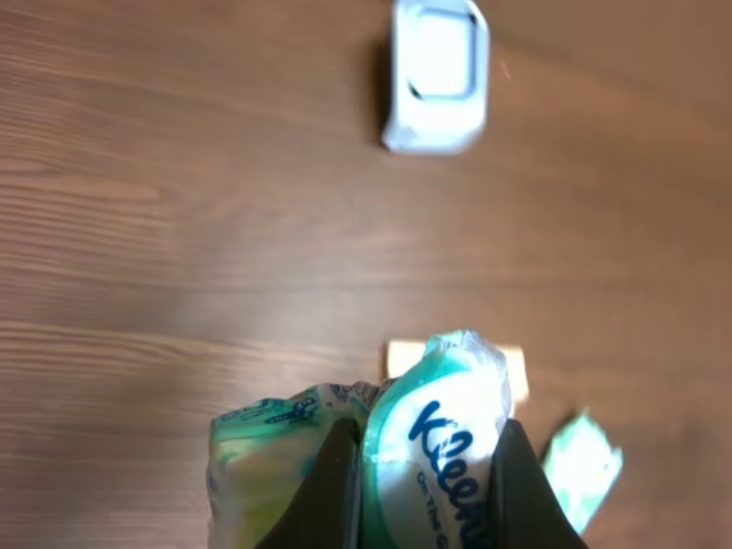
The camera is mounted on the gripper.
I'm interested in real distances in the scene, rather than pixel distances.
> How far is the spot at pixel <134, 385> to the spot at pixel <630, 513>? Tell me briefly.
~0.520 m
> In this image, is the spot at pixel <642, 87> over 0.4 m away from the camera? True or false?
true
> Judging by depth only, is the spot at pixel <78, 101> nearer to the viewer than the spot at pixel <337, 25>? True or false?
true
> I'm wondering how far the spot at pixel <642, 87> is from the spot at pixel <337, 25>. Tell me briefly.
roughly 0.408 m
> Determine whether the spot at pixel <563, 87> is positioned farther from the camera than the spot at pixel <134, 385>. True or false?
true
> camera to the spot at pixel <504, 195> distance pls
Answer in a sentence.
I'd say 0.534 m.
